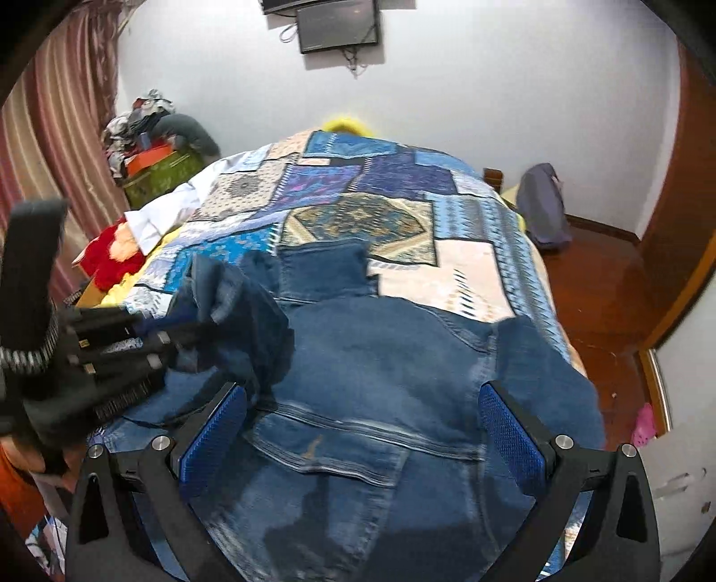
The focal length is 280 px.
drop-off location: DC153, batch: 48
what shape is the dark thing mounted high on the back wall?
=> flat and rectangular
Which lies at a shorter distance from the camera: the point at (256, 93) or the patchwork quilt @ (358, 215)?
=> patchwork quilt @ (358, 215)
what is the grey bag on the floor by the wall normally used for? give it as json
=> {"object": "grey bag", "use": "carrying belongings"}
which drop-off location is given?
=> the drop-off location is DC153.
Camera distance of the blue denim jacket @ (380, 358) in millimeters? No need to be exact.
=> 253
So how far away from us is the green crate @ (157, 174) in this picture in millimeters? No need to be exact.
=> 1145
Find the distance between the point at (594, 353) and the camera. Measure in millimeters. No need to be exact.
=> 799
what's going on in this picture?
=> a blue denim jacket is spread out on a bed with a patchwork-patterned cover, with black gripper parts in front of it and a plain pale wall behind.
